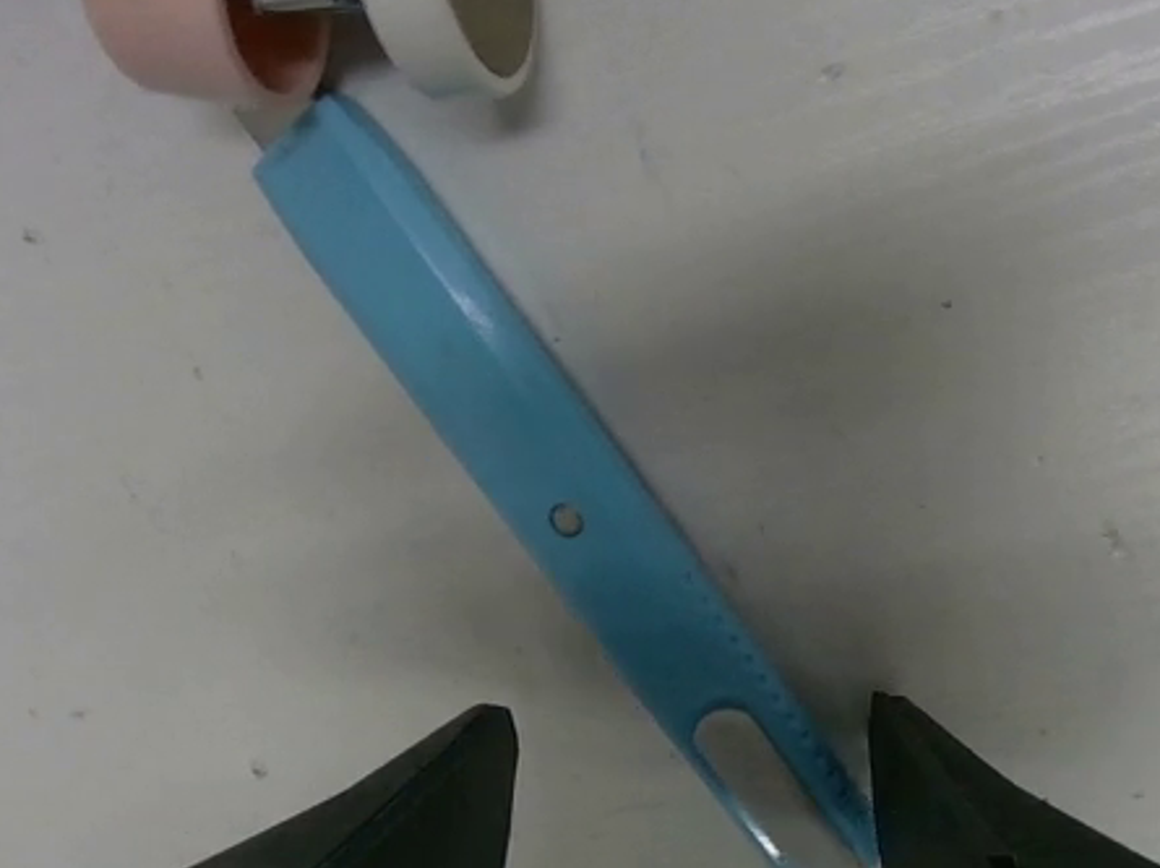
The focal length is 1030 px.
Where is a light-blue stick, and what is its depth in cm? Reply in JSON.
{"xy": [527, 465], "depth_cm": 13.3}
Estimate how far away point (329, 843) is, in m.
0.092
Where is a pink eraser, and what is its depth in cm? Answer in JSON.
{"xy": [170, 19], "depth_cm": 10.1}
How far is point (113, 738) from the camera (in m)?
0.186
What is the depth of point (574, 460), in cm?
13.4
